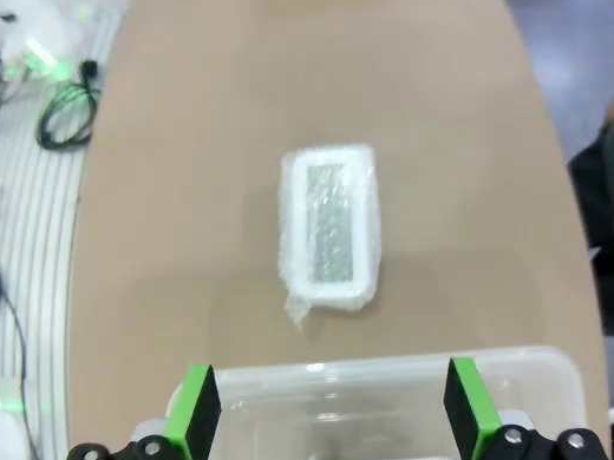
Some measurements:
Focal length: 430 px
Estimate how far from the lens the spot at pixel x=84, y=332 is. Measure in centimetres. Digits only.
=> 44
need distance the spot at pixel x=159, y=311 to the spot at pixel x=84, y=332
Measure in centimetres. Digits only.
=> 10
quick check: the spot at pixel x=159, y=311 or the spot at pixel x=444, y=368 closer to cam?
=> spot at pixel x=444, y=368
How far is the spot at pixel x=45, y=185 from where the picture was taken (centimetres)? Digits only.
=> 68
Assess if the spot at pixel x=209, y=126 is at a larger distance from the camera than the spot at pixel x=576, y=268. Yes or no?
=> yes
depth from camera for the spot at pixel x=197, y=64
Measure in centimetres. Digits only.
=> 55
